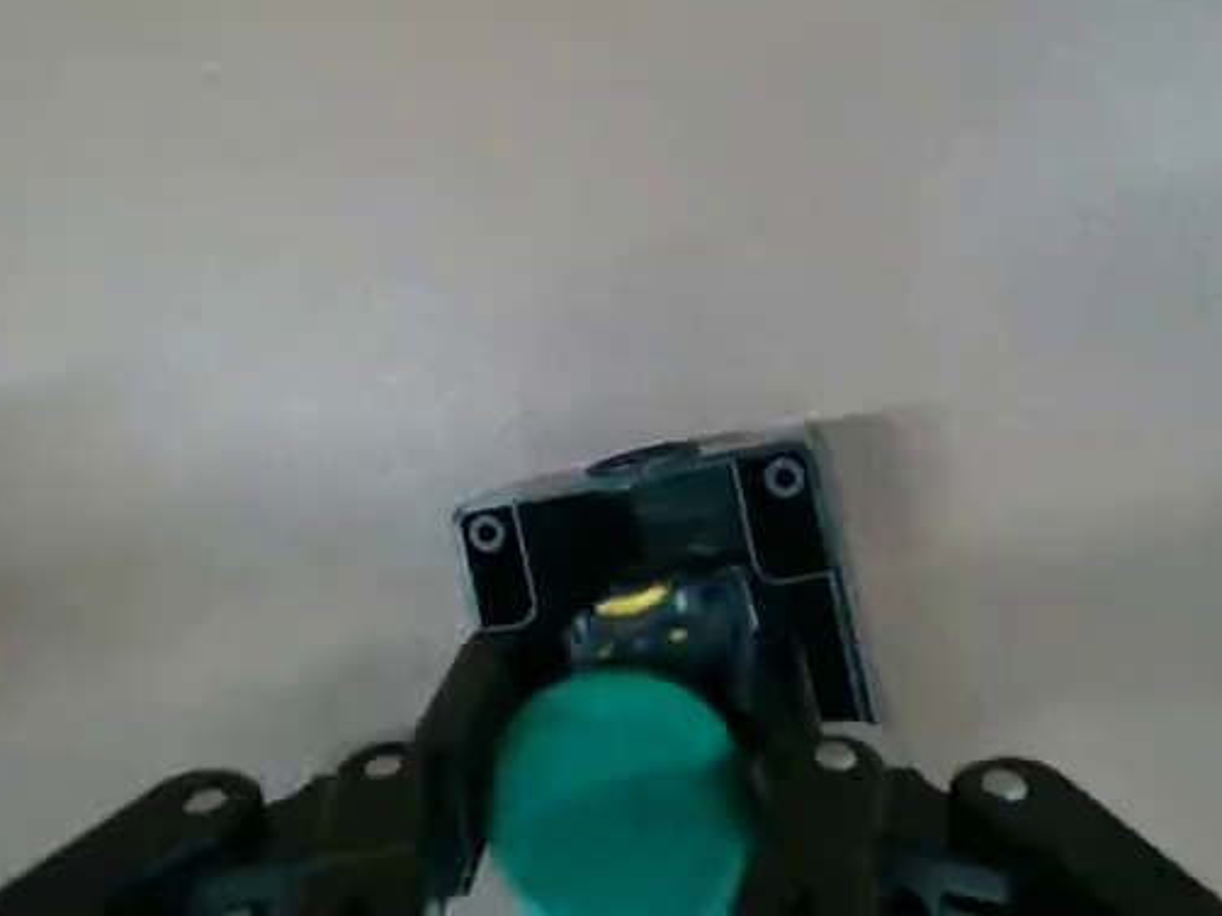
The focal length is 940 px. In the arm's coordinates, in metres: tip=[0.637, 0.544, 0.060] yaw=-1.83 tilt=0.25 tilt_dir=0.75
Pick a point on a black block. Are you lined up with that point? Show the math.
Black block: at (815, 603)
Spot straight below the gripper: (639, 666)
Gap right in the picture ≈ 0.027 m
Gap up in the picture ≈ 0.007 m
Picture right, in the arm's axes = (cos(yaw), sin(yaw)) = (cos(-1.83), sin(-1.83)) = (-0.256, -0.967)
Picture up, in the arm's axes = (-sin(yaw), cos(yaw)) = (0.967, -0.256)
Move = gap right × picture right + gap up × picture up = 0.027 × (-0.256, -0.967) + 0.007 × (0.967, -0.256) = (0.000, -0.028) m
Goal = tip + move = (0.637, 0.544) + (0.000, -0.028) = (0.637, 0.516) m
Length of the move = √(0.000² + (-0.028)²) = 0.028 m
Lined up (within 0.02 m)? 0.028 ≥ 0.02, so no
